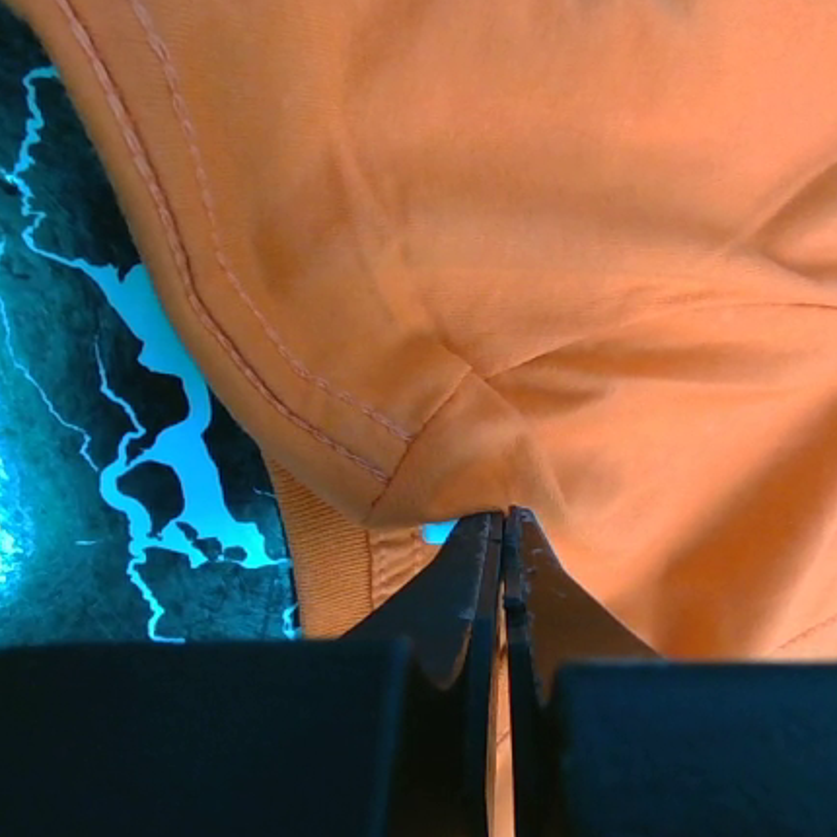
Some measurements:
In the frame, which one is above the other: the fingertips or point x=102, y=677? the fingertips
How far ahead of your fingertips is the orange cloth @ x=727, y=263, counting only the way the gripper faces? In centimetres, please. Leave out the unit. 5.3
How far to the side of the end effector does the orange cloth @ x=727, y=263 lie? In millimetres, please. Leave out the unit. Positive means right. 48
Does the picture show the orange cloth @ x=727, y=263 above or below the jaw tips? above
